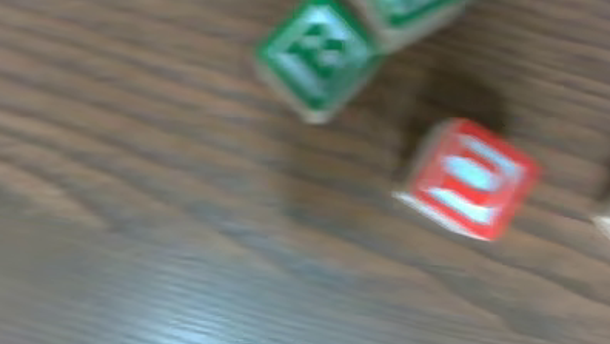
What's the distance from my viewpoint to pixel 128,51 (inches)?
Approx. 7.7 in

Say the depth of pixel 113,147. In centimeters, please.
Approx. 19.5 cm

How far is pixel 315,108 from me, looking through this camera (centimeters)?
Approx. 16.6 cm

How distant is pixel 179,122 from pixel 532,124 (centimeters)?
Approx. 13.5 cm

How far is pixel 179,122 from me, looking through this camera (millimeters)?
Approx. 195 mm

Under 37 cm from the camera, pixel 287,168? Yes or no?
Yes

